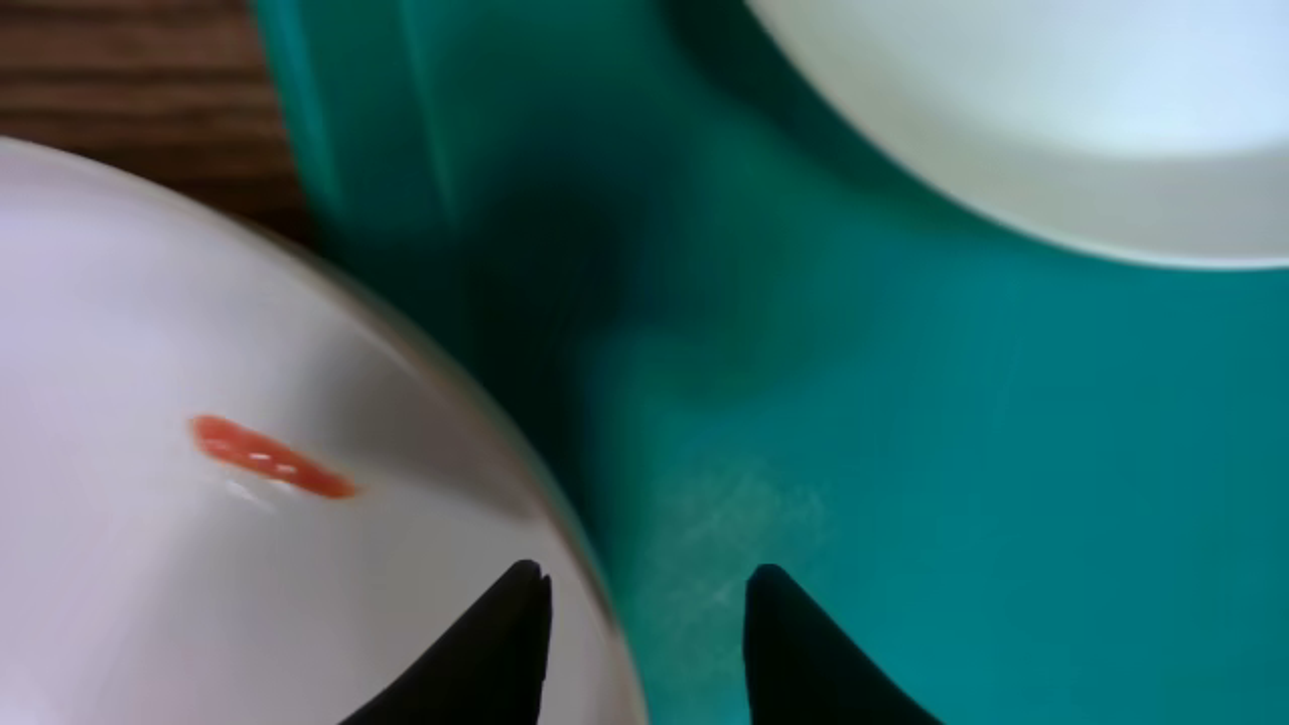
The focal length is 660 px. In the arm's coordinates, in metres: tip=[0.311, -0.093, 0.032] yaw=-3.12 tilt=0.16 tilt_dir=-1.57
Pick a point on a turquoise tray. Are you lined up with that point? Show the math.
Turquoise tray: at (834, 385)
Where the gripper would land: (641, 476)
Error right in the picture: about 0.037 m
Error up in the picture: about 0.019 m
Picture right, in the arm's axes = (cos(yaw), sin(yaw)) = (cos(-3.12), sin(-3.12)) = (-1.000, -0.022)
Picture up, in the arm's axes = (-sin(yaw), cos(yaw)) = (0.022, -1.000)
Move = error right * picture right + error up * picture up = 0.037 * (-1.000, -0.022) + 0.019 * (0.022, -1.000) = (-0.037, -0.020) m
Goal = tip + move = (0.311, -0.093) + (-0.037, -0.020) = (0.274, -0.113) m
Length of the move = sqrt((-0.037)^2 + (-0.020)^2) = 0.042 m
Lined up (within 0.02 m)? 0.042 >= 0.02, so no
